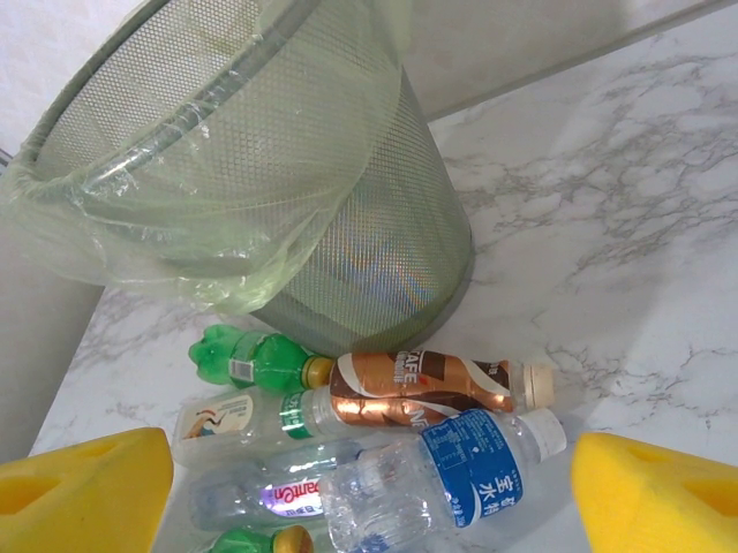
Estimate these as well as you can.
How is the green bottle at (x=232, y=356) positioned relative to the gripper's fingertips? Answer with x, y, z in centimeters, where the camera axes are x forward, y right, z down.
Answer: (34.0, -13.1, 3.7)
Could you estimate how far the blue label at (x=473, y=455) is from the gripper's fingertips in each direction? Please give signed x, y, z in centimeters, where the axes are x forward, y right, z down.
Answer: (18.0, 6.3, 7.0)
